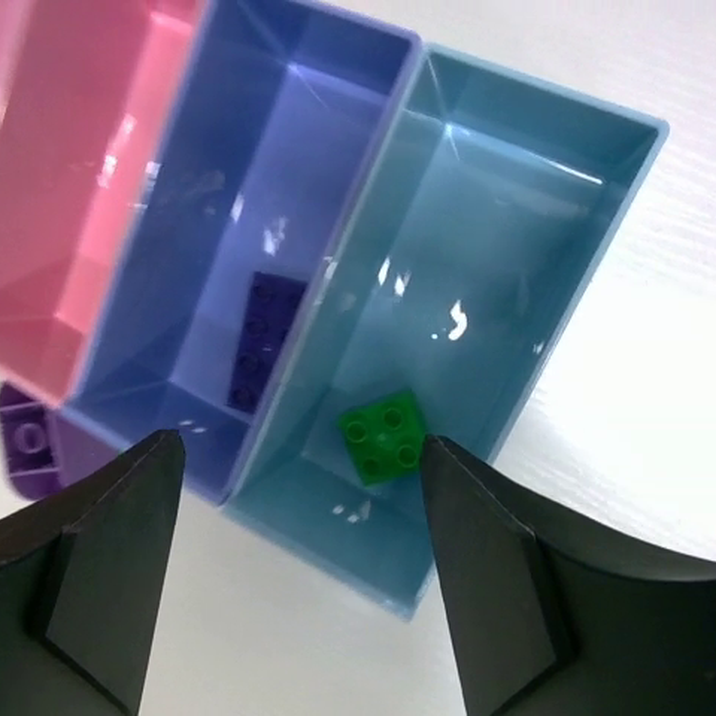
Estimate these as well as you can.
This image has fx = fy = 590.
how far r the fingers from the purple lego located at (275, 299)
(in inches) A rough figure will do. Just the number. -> 5
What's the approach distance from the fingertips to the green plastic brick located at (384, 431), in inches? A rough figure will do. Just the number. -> 2
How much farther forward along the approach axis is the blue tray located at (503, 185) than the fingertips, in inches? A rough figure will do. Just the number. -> 5
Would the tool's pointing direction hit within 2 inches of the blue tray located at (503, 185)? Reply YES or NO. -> NO
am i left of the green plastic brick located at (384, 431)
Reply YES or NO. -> YES
